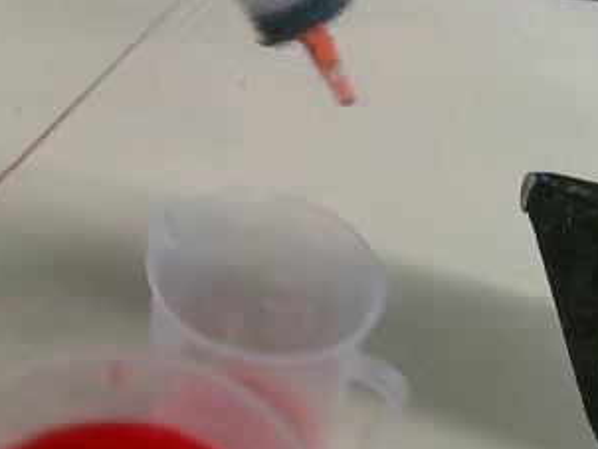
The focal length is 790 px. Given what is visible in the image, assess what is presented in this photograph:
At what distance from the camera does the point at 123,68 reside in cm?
49.5

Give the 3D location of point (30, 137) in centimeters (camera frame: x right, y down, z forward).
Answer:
(-14.9, -4.8, 42.0)

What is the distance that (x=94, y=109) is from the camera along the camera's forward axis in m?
0.452

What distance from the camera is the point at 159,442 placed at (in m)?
0.194

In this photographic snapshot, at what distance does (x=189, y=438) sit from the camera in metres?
0.194

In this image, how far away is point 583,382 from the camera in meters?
0.097

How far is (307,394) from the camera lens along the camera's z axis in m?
0.246

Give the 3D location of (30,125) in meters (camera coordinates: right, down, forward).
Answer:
(-0.153, -0.056, 0.428)

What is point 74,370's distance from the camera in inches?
7.22

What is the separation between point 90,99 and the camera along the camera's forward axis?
0.462 meters

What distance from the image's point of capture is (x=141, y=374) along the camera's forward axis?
189mm
